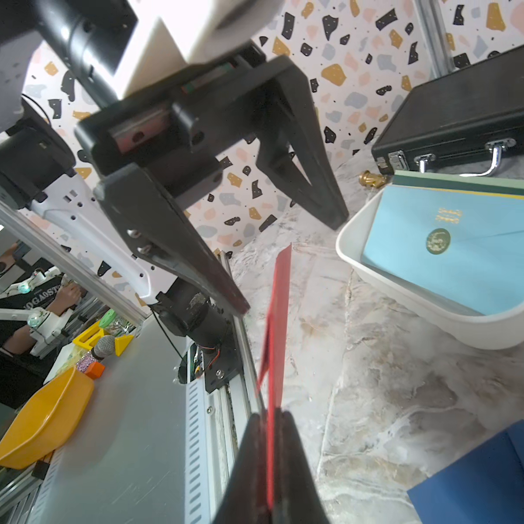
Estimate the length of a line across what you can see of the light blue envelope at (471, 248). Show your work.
True span ≈ 11.4 cm
Edge pixels: (466, 306), (477, 192)
Apparent span = √((477 − 466)² + (306 − 192)²) = 115 px
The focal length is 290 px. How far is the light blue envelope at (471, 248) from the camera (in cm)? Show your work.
Depth = focal length × true span ÷ apparent span = 290 × 11.4 ÷ 115 = 28.7 cm
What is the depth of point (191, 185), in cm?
17.3
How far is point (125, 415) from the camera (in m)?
0.57
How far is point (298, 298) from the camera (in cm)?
49.5
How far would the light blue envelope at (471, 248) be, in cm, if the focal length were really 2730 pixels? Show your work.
Depth = focal length × true span ÷ apparent span = 2730 × 11.4 ÷ 115 = 270.6 cm
